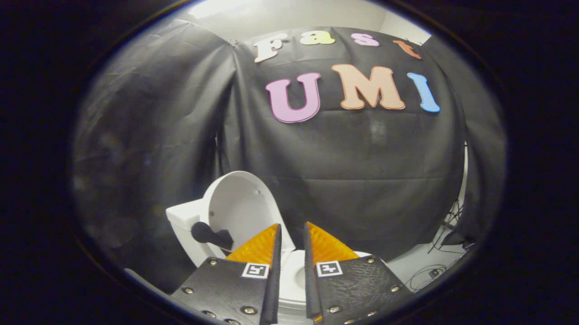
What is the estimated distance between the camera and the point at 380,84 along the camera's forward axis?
0.292 m

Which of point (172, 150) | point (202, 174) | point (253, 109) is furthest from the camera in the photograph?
point (253, 109)

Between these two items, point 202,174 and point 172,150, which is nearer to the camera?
point 172,150

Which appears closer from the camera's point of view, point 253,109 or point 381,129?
point 381,129

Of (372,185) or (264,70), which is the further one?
(264,70)

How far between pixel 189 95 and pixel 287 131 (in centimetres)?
32.3

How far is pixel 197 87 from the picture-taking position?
311 mm

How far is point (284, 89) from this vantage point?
39.7 centimetres

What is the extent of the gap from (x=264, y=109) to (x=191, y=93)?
0.241 metres

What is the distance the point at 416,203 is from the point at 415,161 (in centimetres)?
13.0

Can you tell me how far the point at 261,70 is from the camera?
41.3 cm

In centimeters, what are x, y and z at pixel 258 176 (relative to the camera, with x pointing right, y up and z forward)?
(-10.1, -2.8, 42.3)

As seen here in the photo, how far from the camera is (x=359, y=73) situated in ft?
0.993

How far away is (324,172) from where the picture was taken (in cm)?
37.1

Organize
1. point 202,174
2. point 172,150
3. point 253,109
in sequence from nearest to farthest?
point 172,150 → point 202,174 → point 253,109

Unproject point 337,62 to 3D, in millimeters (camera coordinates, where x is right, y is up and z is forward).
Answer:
(133, 364, 318)

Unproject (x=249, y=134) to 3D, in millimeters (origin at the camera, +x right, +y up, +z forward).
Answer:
(-136, 121, 431)

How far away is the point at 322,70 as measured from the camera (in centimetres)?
34.0

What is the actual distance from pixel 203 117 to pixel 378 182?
1.656ft

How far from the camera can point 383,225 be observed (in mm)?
318

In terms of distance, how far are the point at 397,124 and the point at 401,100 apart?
0.089m

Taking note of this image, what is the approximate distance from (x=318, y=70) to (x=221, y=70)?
0.341 metres

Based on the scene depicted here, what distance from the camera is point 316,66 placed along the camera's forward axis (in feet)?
1.125
